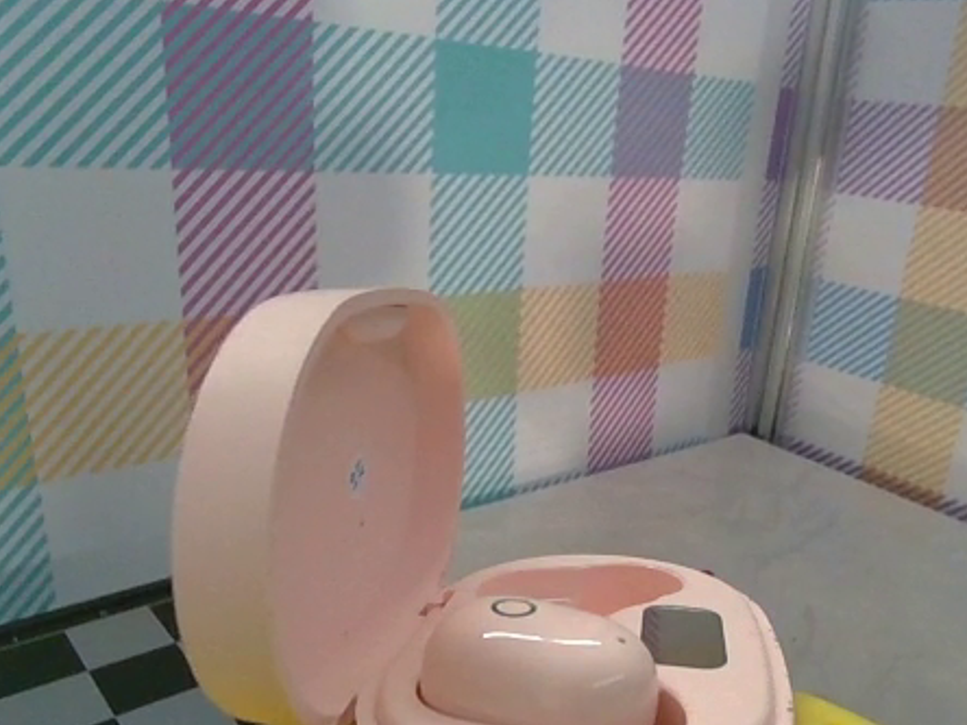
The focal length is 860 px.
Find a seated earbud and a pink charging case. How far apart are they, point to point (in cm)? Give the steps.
Seated earbud: at (547, 669), depth ~ 6.9 cm
Pink charging case: at (319, 482), depth ~ 7.4 cm
Gap across the image ~ 2.5 cm
Depth gap = 7.4 - 6.9 = 0.5 cm
Straight-line distance = sqrt(gap across the image**2 + depth gap**2) = sqrt(2.5**2 + 0.5**2) = 2.5 cm
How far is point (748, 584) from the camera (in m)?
0.607
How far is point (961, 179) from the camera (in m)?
0.770
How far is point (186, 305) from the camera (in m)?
0.516
